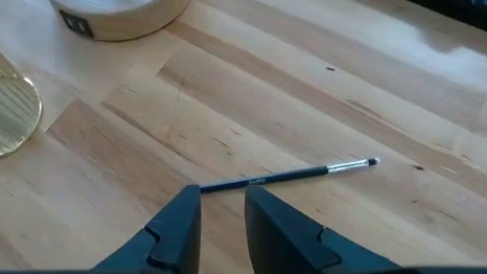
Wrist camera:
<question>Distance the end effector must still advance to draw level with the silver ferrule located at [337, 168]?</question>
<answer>13.0 centimeters</answer>
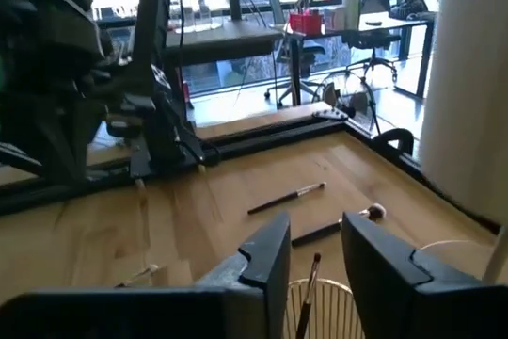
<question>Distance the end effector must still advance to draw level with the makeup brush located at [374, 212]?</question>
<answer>28.1 centimeters</answer>
